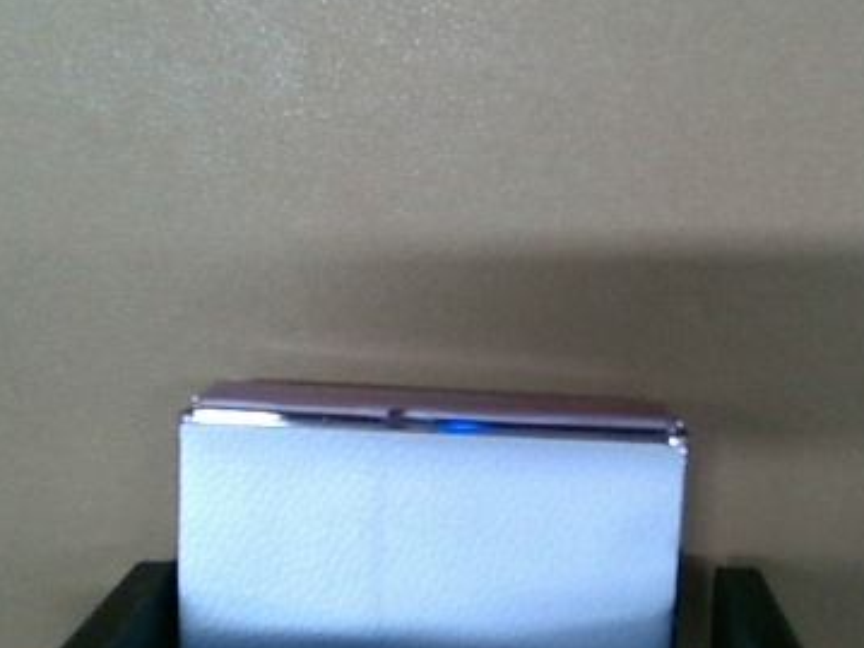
gripper translation to the phone - left: 0 centimetres, up: 2 centimetres and back: 3 centimetres
